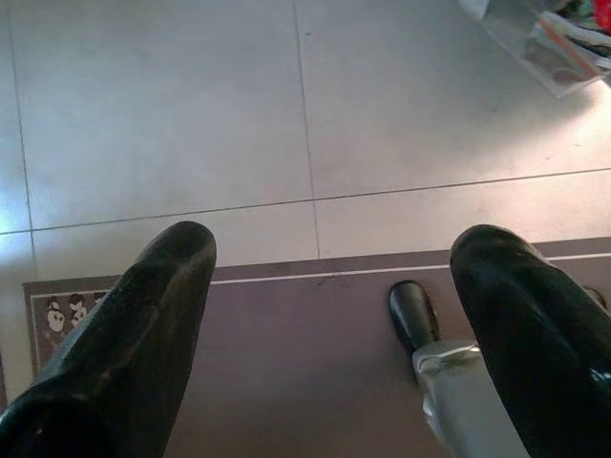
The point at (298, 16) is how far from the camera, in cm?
Somewhere near 66.0 centimetres.

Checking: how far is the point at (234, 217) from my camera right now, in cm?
It's 68.7 centimetres away.

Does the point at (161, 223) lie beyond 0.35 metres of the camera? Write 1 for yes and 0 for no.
1

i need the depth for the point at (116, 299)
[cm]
Depth: 6.5 centimetres.

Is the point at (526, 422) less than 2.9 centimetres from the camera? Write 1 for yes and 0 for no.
0

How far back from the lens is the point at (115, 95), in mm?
Approximately 703 millimetres.

